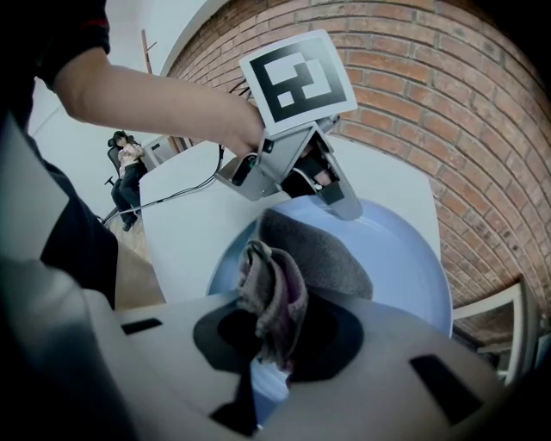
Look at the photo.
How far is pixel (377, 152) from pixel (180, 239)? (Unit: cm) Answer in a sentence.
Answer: Measured in 3D, the distance from pixel (377, 152) to pixel (180, 239) is 57.5 cm.
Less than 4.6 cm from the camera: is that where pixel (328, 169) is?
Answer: nope
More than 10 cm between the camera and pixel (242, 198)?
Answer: yep
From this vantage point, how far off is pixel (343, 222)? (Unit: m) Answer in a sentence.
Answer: Pixel (343, 222) appears at a camera distance of 0.166 m.
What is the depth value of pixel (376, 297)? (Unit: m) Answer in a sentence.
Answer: Looking through the camera, pixel (376, 297) is about 0.123 m away.
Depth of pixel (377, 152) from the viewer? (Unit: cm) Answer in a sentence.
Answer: The camera sees pixel (377, 152) at a depth of 33.7 cm.
